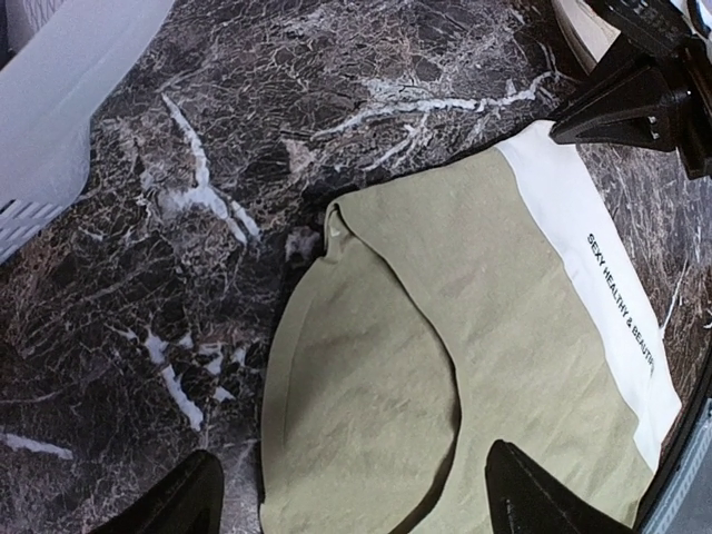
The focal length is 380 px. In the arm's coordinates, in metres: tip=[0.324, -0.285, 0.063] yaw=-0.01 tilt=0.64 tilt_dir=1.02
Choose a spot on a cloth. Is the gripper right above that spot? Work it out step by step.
Cloth: pixel (445, 335)
Where the gripper would land: (309, 424)
Error right in the picture ≈ 0.061 m
Error up in the picture ≈ 0.032 m
Picture right, in the arm's axes = (cos(yaw), sin(yaw)) = (cos(-0.01), sin(-0.01)) = (1.000, -0.010)
Picture up, in the arm's axes = (-sin(yaw), cos(yaw)) = (0.010, 1.000)
Move = error right × picture right + error up × picture up = 0.061 × (1.000, -0.010) + 0.032 × (0.010, 1.000) = (0.061, 0.031) m
Target = tip + move = (0.324, -0.285) + (0.061, 0.031) = (0.385, -0.254) m
Distance to move = √(0.061² + 0.031²) = 0.068 m
Lined up (within 0.02 m)? 0.068 ≥ 0.02, so no
